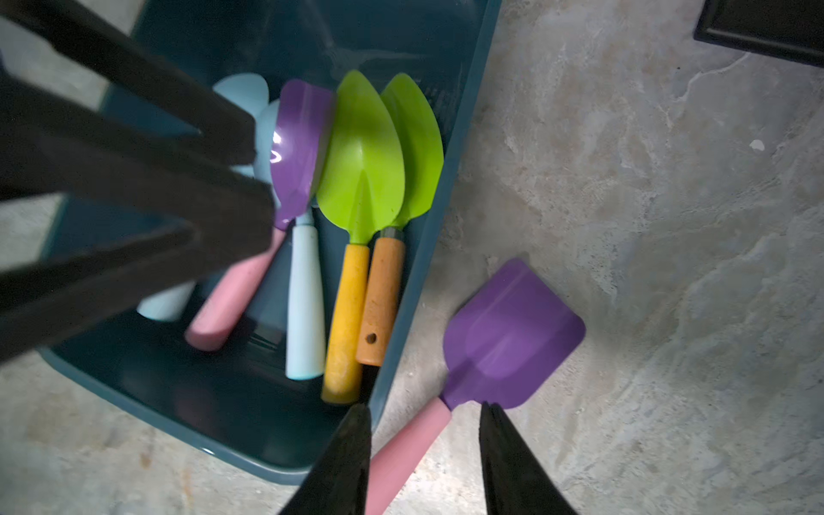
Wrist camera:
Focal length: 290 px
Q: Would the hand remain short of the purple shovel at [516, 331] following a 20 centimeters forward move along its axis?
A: no
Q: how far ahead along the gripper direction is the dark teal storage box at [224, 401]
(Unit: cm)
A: 5.8 centimeters
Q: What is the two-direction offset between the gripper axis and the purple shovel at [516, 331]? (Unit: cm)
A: right 6.7 centimeters / down 4.4 centimeters
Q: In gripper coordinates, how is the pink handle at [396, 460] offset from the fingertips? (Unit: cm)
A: left 1.5 centimeters / down 11.1 centimeters / forward 5.3 centimeters
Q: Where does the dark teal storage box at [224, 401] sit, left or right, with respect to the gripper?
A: left
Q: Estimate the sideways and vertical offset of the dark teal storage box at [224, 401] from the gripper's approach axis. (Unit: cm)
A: left 12.0 centimeters / down 6.7 centimeters
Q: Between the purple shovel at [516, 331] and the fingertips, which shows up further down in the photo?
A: the fingertips
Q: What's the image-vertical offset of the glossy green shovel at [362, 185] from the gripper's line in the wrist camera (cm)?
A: up 3.7 centimeters
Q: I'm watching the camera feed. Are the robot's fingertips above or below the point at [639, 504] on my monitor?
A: above
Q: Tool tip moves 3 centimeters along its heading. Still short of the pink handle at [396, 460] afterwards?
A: yes
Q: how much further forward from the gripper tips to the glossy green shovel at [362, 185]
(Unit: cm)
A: 14.4 centimeters
